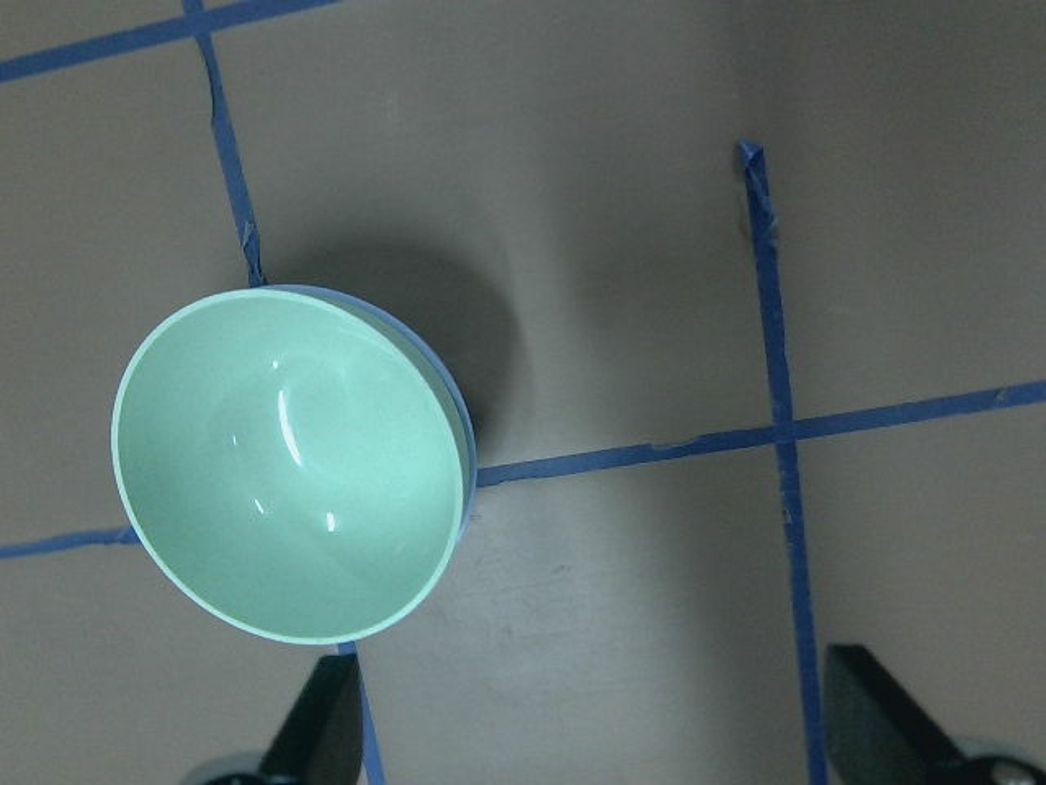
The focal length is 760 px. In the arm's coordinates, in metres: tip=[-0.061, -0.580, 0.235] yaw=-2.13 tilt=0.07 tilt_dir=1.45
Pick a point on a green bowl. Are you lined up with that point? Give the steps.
Green bowl: pixel (296, 445)
Spot straight below the gripper: (581, 443)
Gap right in the picture ≈ -0.146 m
Gap up in the picture ≈ 0.002 m
Picture right, in the arm's axes = (cos(yaw), sin(yaw)) = (cos(-2.13), sin(-2.13)) = (-0.531, -0.848)
Picture up, in the arm's axes = (-sin(yaw), cos(yaw)) = (0.848, -0.531)
Move = gap right × picture right + gap up × picture up = -0.146 × (-0.531, -0.848) + 0.002 × (0.848, -0.531) = (0.079, 0.123) m
New position = tip + move = (-0.061, -0.580) + (0.079, 0.123) = (0.018, -0.457) m
Distance to move = √(0.079² + 0.123²) = 0.146 m
Lined up (within 0.02 m)? 0.146 ≥ 0.02, so no
